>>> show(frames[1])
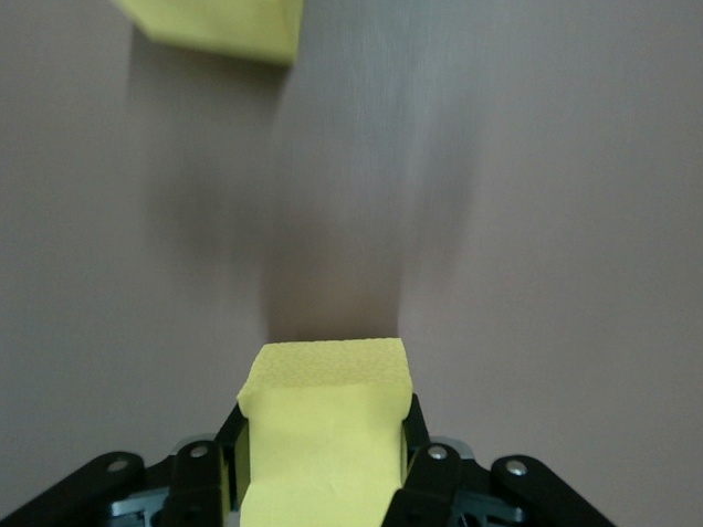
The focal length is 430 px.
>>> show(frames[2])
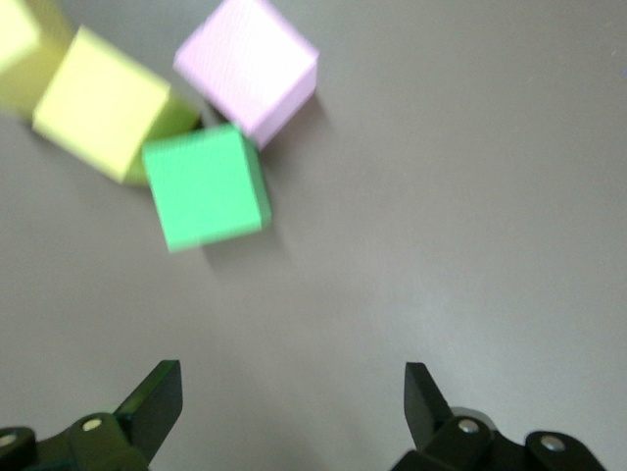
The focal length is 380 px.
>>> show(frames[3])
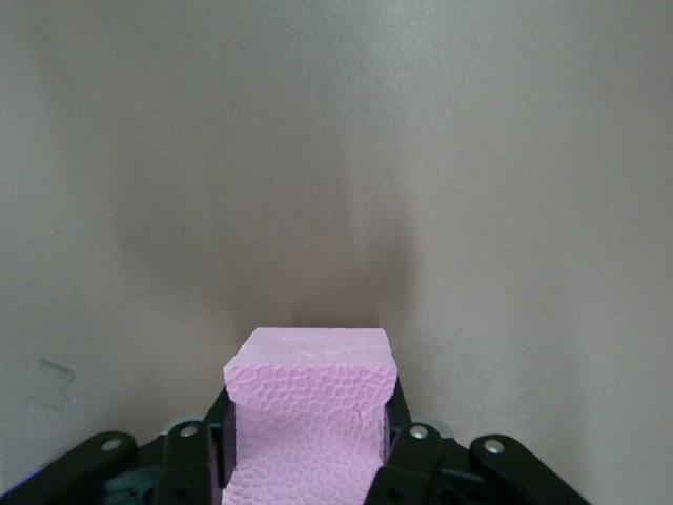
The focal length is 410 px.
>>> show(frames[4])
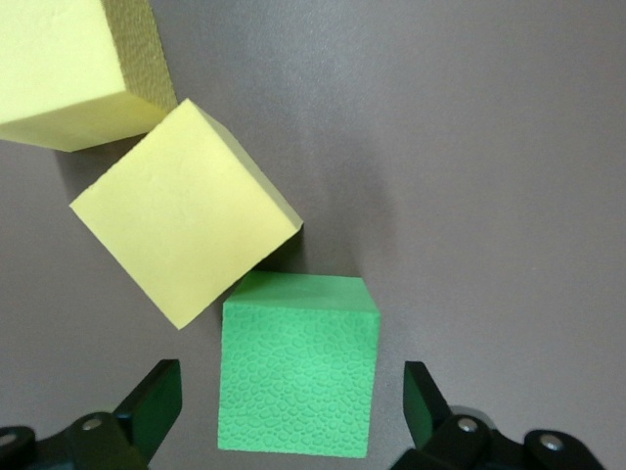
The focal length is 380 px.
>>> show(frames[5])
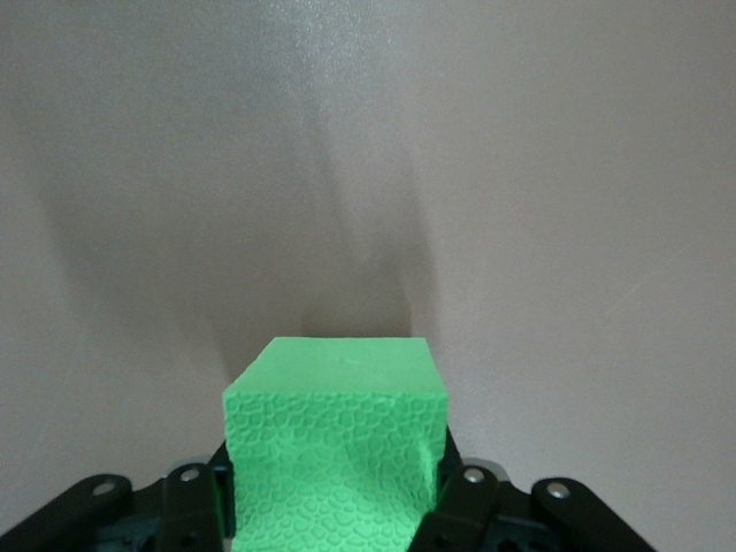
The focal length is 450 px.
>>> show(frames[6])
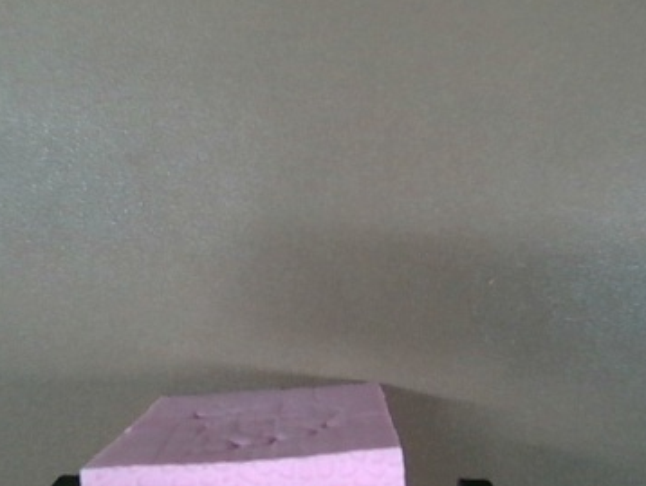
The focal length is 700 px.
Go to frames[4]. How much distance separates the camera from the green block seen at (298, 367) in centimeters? 14.5 cm
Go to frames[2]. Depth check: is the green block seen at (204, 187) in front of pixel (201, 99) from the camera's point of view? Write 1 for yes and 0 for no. 1
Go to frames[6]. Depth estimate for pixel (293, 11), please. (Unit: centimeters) 18.7 cm
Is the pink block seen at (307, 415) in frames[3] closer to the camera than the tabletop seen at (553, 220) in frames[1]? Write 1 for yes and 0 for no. 1
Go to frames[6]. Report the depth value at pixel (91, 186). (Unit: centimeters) 18.8 cm
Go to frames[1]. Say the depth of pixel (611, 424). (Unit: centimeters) 21.2 cm
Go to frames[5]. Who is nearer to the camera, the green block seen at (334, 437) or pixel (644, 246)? the green block seen at (334, 437)
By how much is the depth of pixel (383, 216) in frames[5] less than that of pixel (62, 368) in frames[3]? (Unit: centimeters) 3.2 cm
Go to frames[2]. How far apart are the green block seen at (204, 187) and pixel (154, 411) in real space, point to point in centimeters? 13.4 cm
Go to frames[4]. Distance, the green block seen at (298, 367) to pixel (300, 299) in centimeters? 2.7 cm
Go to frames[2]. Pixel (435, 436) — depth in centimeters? 10.1 cm
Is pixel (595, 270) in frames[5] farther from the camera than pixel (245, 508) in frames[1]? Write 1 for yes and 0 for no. 1
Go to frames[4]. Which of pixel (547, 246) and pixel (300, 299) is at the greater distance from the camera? pixel (547, 246)
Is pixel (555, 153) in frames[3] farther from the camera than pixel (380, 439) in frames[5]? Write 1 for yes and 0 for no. 1
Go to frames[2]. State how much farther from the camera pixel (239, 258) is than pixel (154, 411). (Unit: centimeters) 16.8 cm
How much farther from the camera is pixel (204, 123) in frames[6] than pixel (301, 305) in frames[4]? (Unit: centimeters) 4.1 cm
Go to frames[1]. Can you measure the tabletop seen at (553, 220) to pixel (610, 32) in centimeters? 8.5 cm
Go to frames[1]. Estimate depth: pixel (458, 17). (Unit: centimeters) 18.4 cm
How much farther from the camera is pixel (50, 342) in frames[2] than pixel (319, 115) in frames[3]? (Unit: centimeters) 10.5 cm
